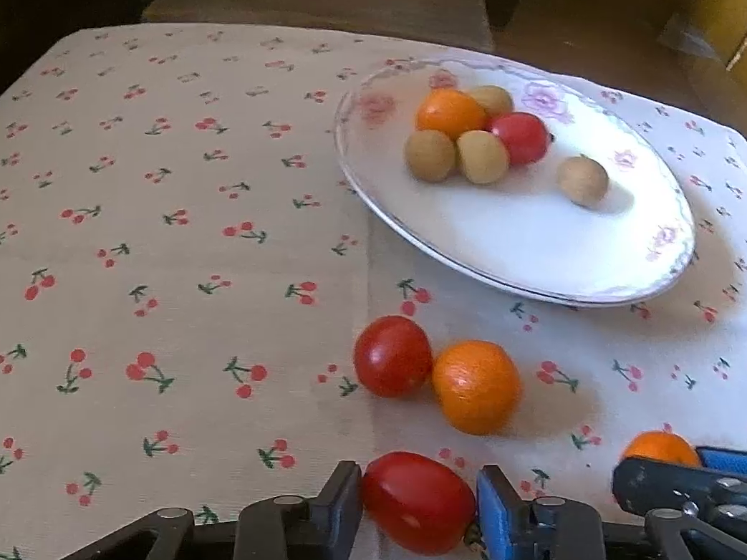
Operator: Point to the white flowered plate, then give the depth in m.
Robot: (540, 243), 0.25 m
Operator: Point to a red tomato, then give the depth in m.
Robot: (418, 502), 0.14 m
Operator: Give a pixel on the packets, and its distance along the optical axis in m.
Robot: packets not found
